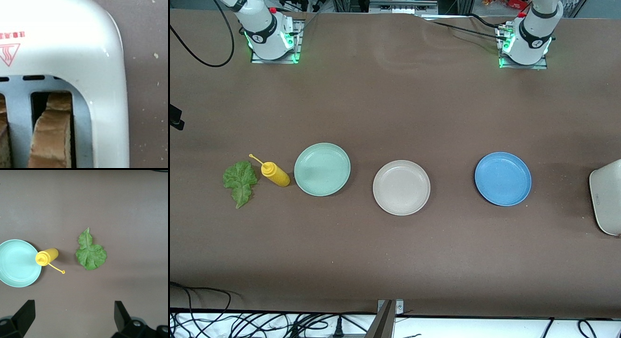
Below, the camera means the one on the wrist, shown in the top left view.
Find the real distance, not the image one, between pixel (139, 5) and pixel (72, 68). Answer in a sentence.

Pixel (72, 68) lies at a distance from pixel (139, 5) of about 7 inches.

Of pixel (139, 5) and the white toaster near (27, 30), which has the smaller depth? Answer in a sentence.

Of pixel (139, 5) and the white toaster near (27, 30), the camera is closer to the white toaster near (27, 30).

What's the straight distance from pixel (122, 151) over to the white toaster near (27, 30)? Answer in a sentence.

The segment joining pixel (122, 151) and the white toaster near (27, 30) has a length of 4 inches.

